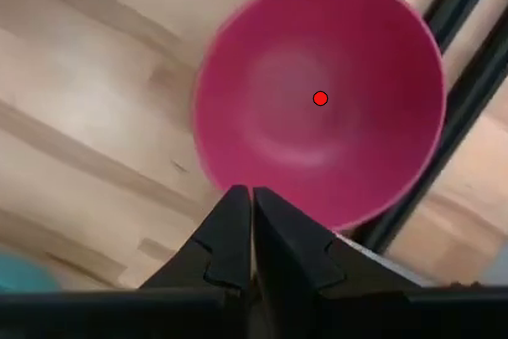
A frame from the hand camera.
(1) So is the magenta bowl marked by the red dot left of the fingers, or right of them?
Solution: It's right for the magenta bowl marked by the red dot.
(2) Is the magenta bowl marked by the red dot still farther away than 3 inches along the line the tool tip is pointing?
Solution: Yes.
